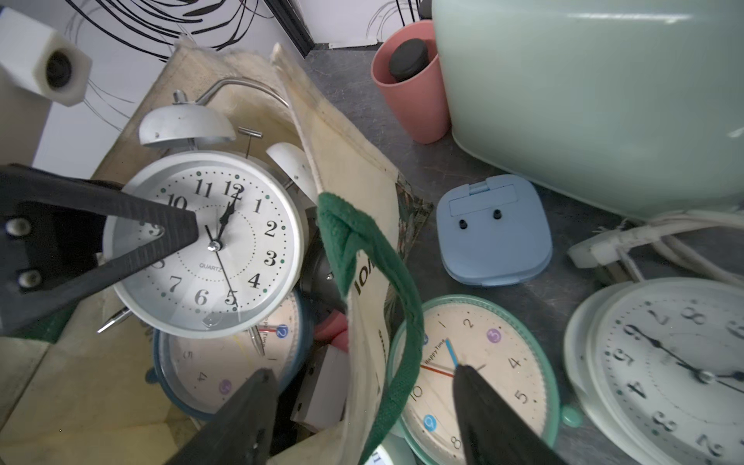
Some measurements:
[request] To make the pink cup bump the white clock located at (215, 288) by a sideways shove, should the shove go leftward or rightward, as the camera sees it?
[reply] leftward
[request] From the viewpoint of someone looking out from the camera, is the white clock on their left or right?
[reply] left
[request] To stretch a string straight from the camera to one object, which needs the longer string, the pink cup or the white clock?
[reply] the pink cup
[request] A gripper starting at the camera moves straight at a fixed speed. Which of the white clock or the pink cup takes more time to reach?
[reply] the pink cup
